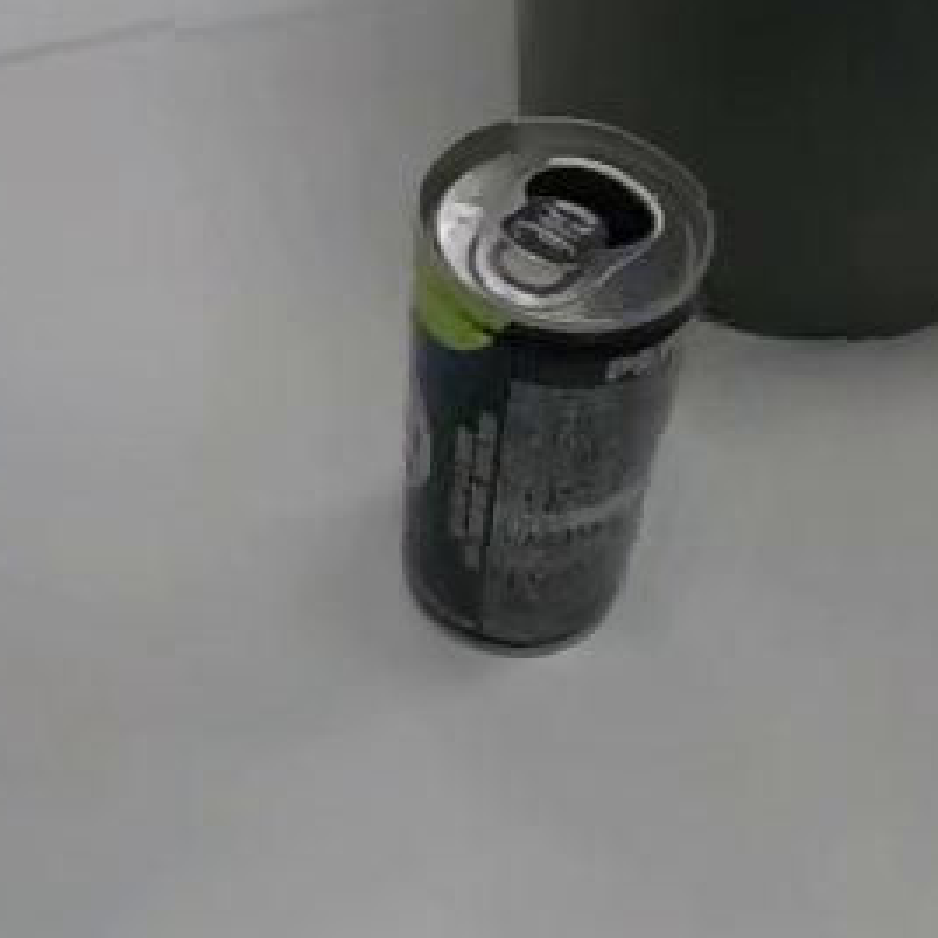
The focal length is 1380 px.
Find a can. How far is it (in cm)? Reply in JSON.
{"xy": [551, 302], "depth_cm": 23.3}
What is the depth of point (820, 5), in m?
0.290
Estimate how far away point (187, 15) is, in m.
0.414
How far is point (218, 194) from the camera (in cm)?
37.7
